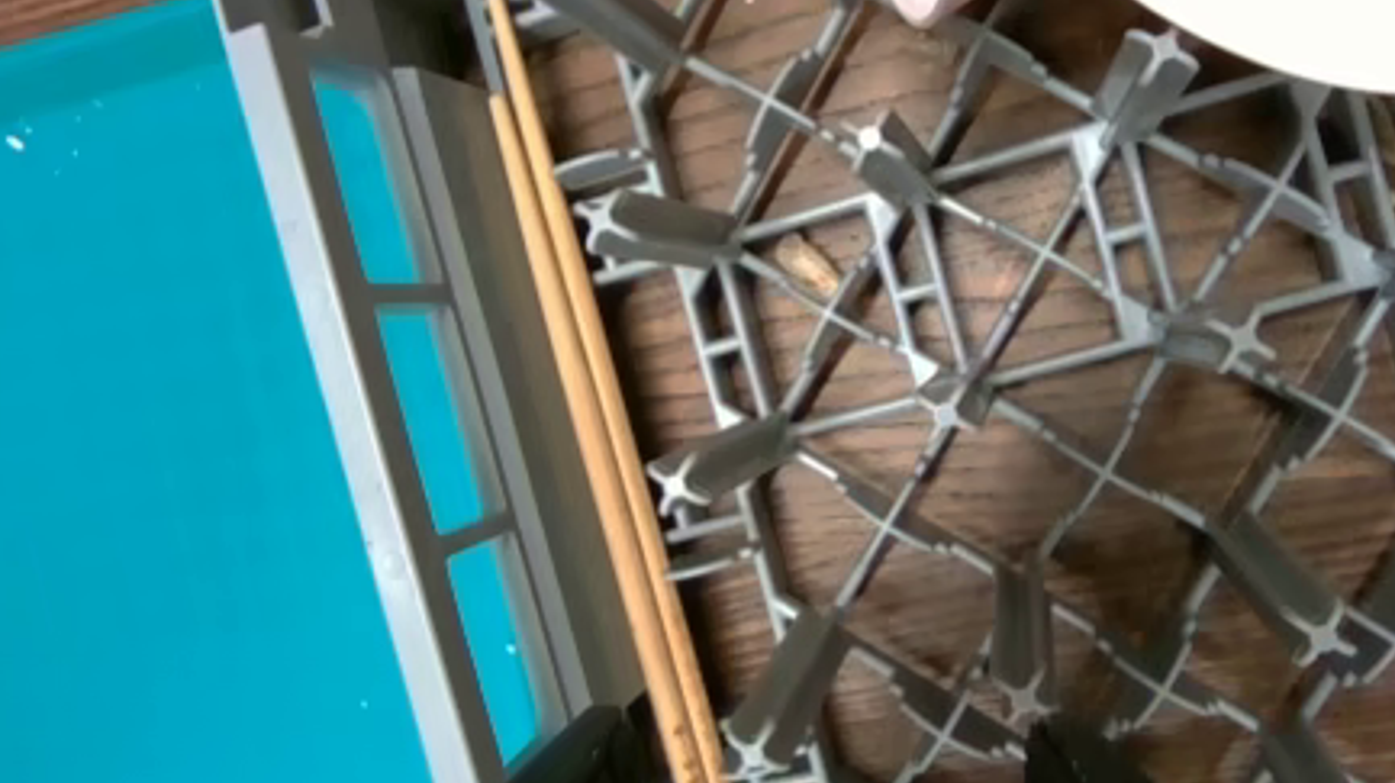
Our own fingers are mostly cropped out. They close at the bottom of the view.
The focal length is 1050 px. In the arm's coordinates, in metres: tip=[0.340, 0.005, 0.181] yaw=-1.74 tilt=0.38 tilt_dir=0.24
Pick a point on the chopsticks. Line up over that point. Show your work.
Chopsticks: pixel (597, 388)
Where the gripper would land: (941, 459)
Error right in the picture: about -0.087 m
Error up in the picture: about 0.020 m
Picture right, in the arm's axes = (cos(yaw), sin(yaw)) = (cos(-1.74), sin(-1.74)) = (-0.168, -0.986)
Picture up, in the arm's axes = (-sin(yaw), cos(yaw)) = (0.986, -0.168)
Move = error right * picture right + error up * picture up = -0.087 * (-0.168, -0.986) + 0.020 * (0.986, -0.168) = (0.034, 0.082) m
Goal = tip + move = (0.340, 0.005) + (0.034, 0.082) = (0.374, 0.087) m
Length of the move = sqrt(0.034^2 + 0.082^2) = 0.089 m
Lined up before the move (within 0.02 m)? 0.089 >= 0.02, so no
